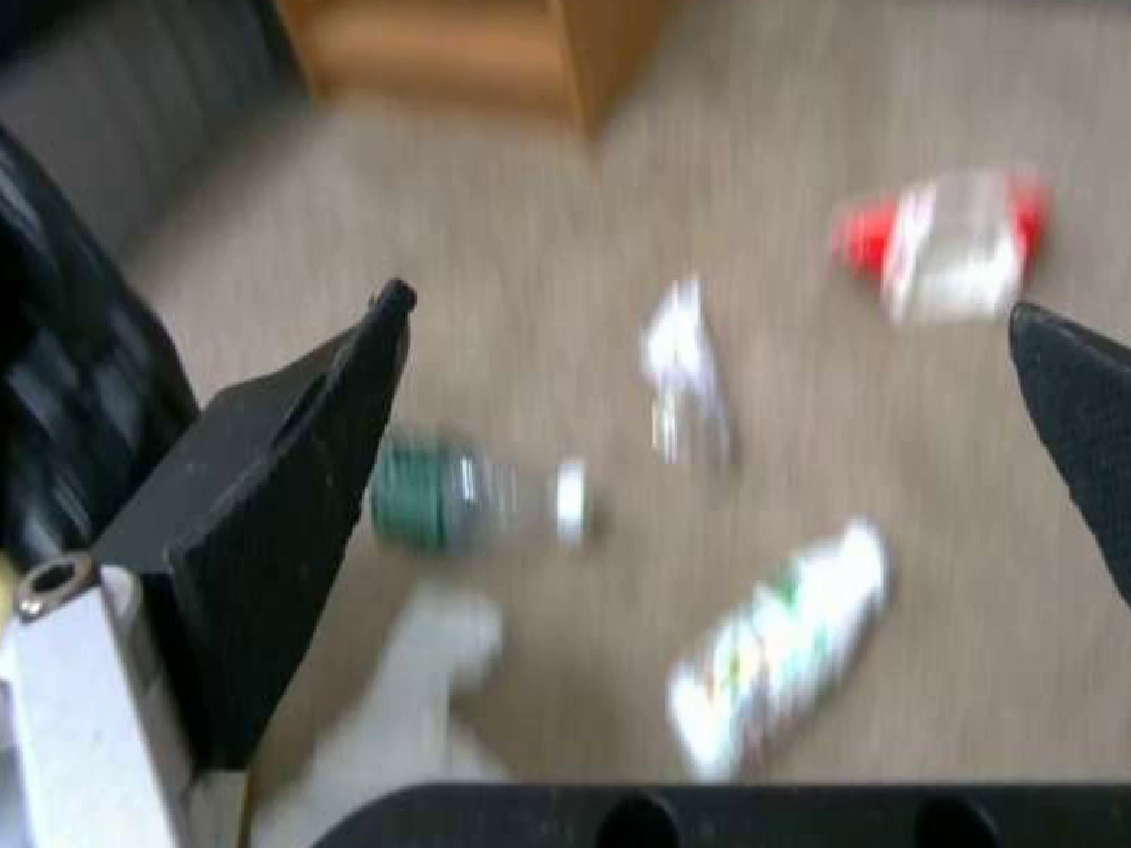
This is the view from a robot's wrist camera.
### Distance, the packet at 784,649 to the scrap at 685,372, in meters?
0.186 metres

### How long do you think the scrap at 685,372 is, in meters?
0.146 metres

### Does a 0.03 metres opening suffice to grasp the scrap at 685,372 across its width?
no

